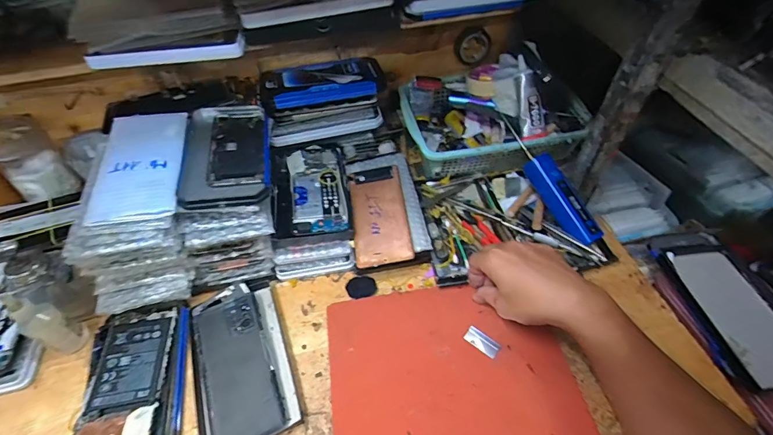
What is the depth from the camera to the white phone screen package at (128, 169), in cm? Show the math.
Opposite edges: (134, 115), (134, 221)
Real size parallel to the image plane ≈ 12.0 cm
Size in the image = 221 - 115 = 106 px
Focal length ≈ 380 px
Depth = focal length × real size / size in the image = 380 × 12.0 / 106 = 43.0 cm
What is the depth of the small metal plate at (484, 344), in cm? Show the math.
Opposite edges: (466, 331), (498, 353)
Real size parallel to the image plane ≈ 4.3 cm
Size in the image = √((498 - 466)² + (353 - 331)²) = 39 px
Depth = focal length × real size / size in the image = 380 × 4.3 / 39 = 41.9 cm
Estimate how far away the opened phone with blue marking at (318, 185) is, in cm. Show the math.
Opposite edges: (313, 146), (322, 233)
Real size parallel to the image plane ≈ 12.4 cm
Size in the image = √((322 - 313)² + (233 - 146)²) = 87 px
Depth = focal length × real size / size in the image = 380 × 12.4 / 87 = 54.2 cm
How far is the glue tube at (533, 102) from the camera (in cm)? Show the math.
Opposite edges: (521, 54), (526, 140)
Real size parallel to the image plane ≈ 12.7 cm
Size in the image = √((526 - 521)² + (140 - 54)²) = 86 px
Depth = focal length × real size / size in the image = 380 × 12.7 / 86 = 56.1 cm
